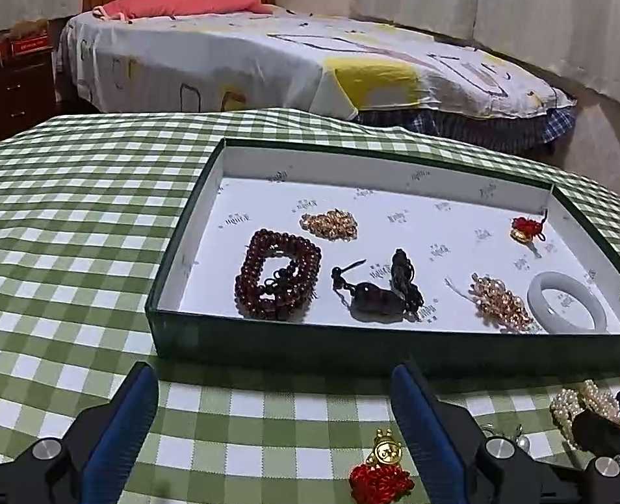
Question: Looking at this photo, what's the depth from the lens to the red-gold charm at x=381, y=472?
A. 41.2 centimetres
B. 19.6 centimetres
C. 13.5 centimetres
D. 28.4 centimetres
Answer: C. 13.5 centimetres

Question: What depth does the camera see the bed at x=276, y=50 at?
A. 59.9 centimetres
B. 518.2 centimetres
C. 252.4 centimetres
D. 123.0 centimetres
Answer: A. 59.9 centimetres

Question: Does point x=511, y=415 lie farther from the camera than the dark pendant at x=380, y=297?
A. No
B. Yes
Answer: A. No

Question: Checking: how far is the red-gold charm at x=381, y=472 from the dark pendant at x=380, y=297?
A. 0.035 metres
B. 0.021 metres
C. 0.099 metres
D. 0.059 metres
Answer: C. 0.099 metres

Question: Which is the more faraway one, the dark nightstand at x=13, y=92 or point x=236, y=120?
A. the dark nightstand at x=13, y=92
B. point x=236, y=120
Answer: A. the dark nightstand at x=13, y=92

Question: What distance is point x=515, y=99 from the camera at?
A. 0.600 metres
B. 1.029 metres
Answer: B. 1.029 metres

